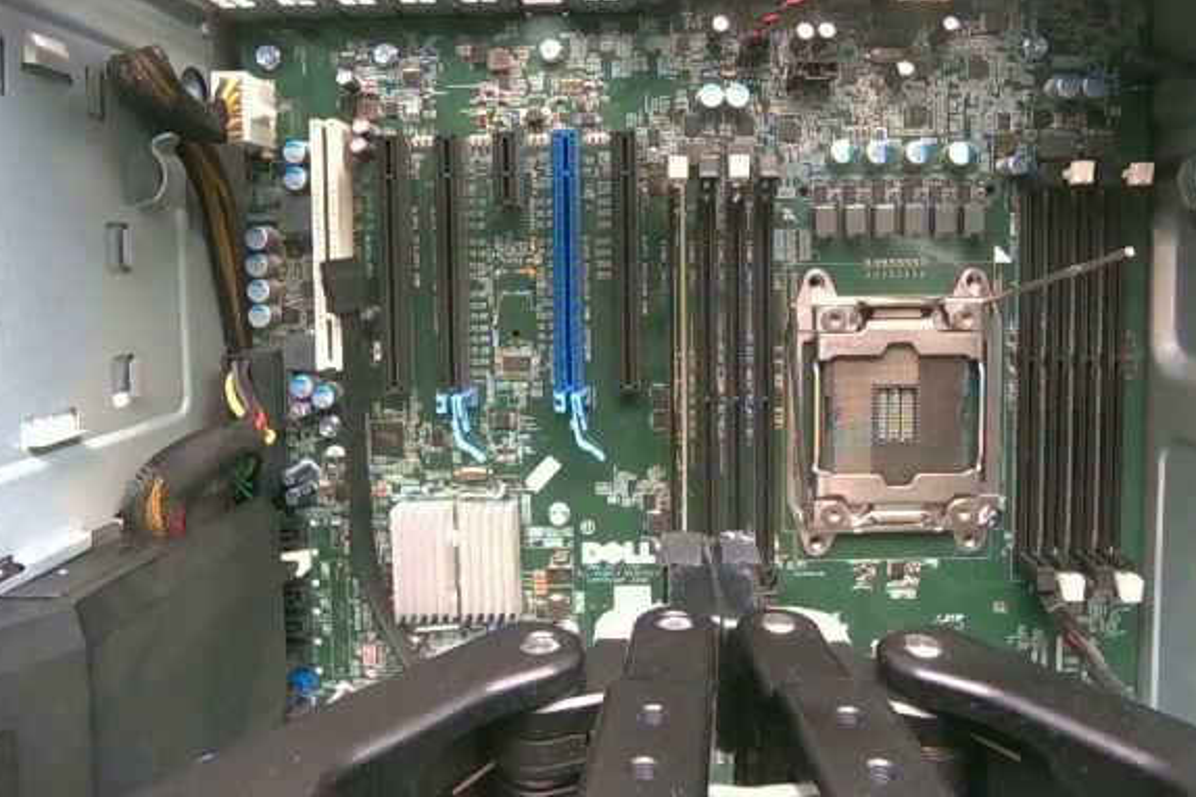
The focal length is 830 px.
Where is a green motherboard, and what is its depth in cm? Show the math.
Pixel: (600, 211)
Opposite edges: (281, 298), (1143, 310)
Span in pixels = √((1143 − 281)² + (310 − 298)²) = 862 px
Physical span ≈ 31.1 cm
Depth = focal length × physical span / span in pixels = 830 × 31.1 / 862 = 29.9 cm
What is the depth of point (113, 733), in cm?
19.1
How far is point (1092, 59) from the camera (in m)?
0.291
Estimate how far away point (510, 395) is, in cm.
29.7
